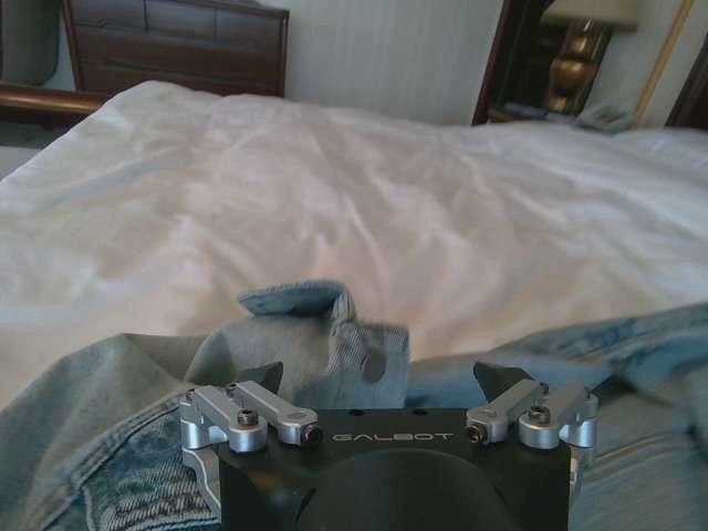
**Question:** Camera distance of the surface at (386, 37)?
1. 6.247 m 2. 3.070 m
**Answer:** 2

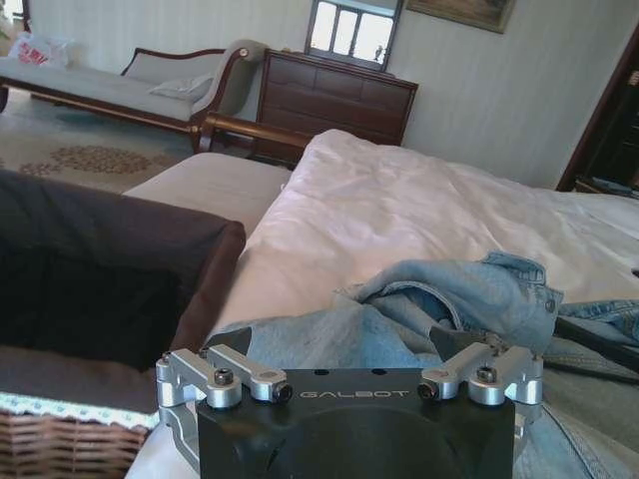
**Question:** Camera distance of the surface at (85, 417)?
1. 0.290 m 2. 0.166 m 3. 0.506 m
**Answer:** 1

